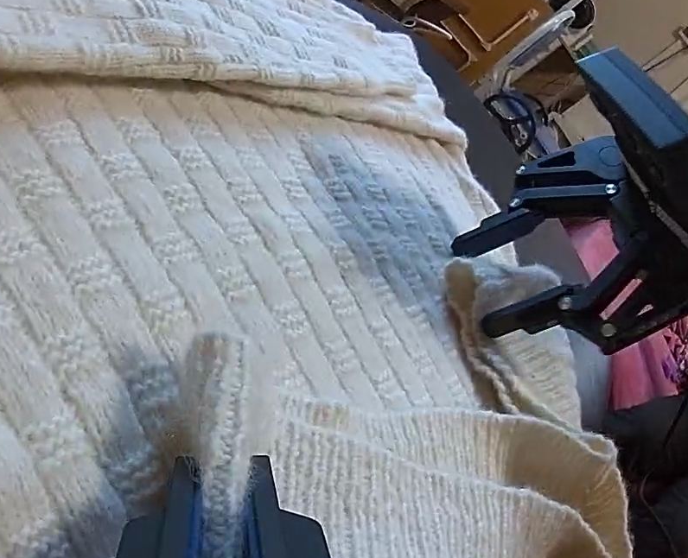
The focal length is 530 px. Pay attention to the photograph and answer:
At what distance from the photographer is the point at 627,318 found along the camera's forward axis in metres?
0.253

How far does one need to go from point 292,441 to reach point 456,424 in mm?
91

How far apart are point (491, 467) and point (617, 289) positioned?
0.386 ft

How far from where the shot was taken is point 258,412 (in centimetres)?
14.5

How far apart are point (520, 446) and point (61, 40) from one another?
24.2 cm

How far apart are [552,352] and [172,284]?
0.237 m

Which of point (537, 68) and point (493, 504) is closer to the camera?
point (493, 504)

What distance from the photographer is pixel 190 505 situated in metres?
0.095

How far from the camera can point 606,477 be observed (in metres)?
0.209

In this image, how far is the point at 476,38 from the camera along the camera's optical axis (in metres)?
2.081

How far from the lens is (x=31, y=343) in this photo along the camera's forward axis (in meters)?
0.107

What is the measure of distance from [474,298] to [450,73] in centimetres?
52.4

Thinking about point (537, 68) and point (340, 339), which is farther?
point (537, 68)

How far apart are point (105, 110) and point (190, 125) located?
0.127 ft

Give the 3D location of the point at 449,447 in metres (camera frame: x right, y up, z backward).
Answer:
(0.045, -0.066, -0.204)

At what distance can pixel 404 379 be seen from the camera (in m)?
0.212

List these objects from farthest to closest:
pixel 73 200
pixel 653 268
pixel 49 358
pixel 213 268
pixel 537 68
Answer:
pixel 537 68 > pixel 653 268 > pixel 213 268 > pixel 73 200 > pixel 49 358

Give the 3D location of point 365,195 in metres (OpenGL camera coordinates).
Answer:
(0.012, 0.042, -0.270)

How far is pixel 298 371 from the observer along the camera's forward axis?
0.171 meters

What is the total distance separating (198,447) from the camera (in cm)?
12.2

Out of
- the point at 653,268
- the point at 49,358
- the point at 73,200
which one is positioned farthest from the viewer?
the point at 653,268

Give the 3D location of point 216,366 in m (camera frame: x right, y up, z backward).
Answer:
(-0.035, -0.024, -0.140)

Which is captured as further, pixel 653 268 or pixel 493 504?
pixel 653 268
